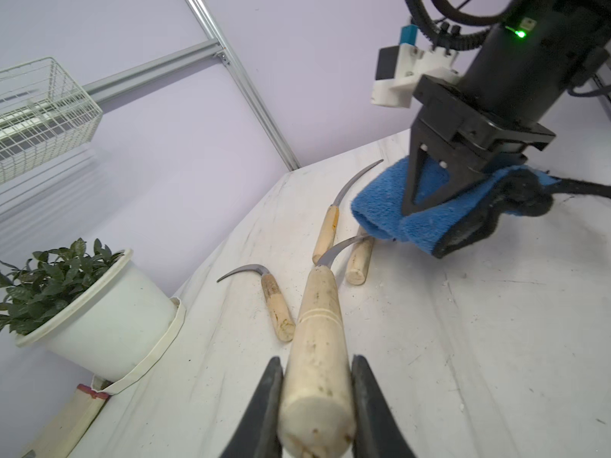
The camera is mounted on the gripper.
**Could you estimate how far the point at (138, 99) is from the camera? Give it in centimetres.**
Around 60.6 centimetres

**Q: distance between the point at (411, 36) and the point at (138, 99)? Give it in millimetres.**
Around 624 millimetres

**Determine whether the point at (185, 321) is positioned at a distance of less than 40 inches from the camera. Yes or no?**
Yes

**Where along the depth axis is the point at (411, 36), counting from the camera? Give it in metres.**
Around 0.214 metres

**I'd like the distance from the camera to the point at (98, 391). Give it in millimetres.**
Around 409 millimetres

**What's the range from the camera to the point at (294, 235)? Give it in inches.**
Around 19.1 inches

